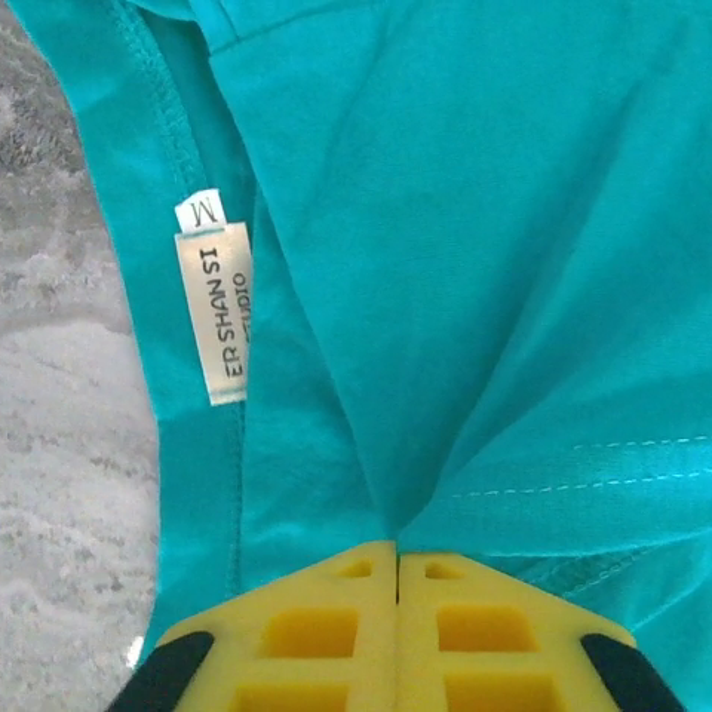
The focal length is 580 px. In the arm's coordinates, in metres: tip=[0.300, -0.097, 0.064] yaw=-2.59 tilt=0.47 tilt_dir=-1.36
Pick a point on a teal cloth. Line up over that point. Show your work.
Teal cloth: at (554, 226)
Spot straight below the gripper: (369, 513)
Gap right in the image ~ 0.037 m
Gap up in the image ~ 0.062 m
Image right, in the arm's axes = (cos(yaw), sin(yaw)) = (cos(-2.59), sin(-2.59)) = (-0.852, -0.524)
Image up, in the arm's axes = (-sin(yaw), cos(yaw)) = (0.524, -0.852)
Move = gap right * image right + gap up * image up = 0.037 * (-0.852, -0.524) + 0.062 * (0.524, -0.852) = (0.001, -0.072) m
New position = tip + move = (0.300, -0.097) + (0.001, -0.072) = (0.301, -0.169) m
Distance to move = sqrt(0.001**2 + (-0.072)**2) = 0.072 m
Lined up already (within 0.02 m)? 0.072 >= 0.02, so no
